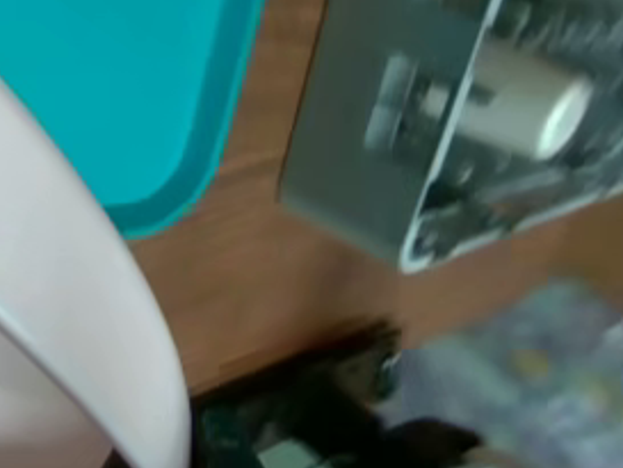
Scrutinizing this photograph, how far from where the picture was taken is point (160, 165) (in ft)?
1.375

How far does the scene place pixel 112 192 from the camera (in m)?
0.401

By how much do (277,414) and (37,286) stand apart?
564mm

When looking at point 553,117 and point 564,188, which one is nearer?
point 553,117

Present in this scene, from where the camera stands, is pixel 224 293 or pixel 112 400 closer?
pixel 112 400

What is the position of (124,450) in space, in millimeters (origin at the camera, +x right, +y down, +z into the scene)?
(-18, 20, 69)

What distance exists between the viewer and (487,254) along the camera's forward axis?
0.876 metres

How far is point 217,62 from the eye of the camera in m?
0.407

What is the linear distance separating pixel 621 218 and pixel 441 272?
375 mm

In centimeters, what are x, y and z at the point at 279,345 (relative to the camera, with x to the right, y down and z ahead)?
(-2.9, 9.1, 62.4)

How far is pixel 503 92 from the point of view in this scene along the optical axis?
1.684ft

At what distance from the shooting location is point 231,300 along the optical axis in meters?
0.542

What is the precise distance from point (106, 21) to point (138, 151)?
0.081m

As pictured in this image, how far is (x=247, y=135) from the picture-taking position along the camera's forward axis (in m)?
0.468

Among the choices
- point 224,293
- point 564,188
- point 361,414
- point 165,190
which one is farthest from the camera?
point 564,188

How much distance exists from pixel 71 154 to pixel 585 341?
3.107 ft

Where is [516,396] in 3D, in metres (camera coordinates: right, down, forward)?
(0.297, 0.238, 1.190)

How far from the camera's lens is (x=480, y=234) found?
55.1 cm

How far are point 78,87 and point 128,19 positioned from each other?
0.042 meters

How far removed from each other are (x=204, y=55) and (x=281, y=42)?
6.4 cm

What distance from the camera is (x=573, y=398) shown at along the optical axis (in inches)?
46.44

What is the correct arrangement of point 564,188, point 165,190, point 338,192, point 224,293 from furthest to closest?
point 564,188 → point 224,293 → point 338,192 → point 165,190

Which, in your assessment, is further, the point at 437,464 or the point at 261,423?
the point at 261,423
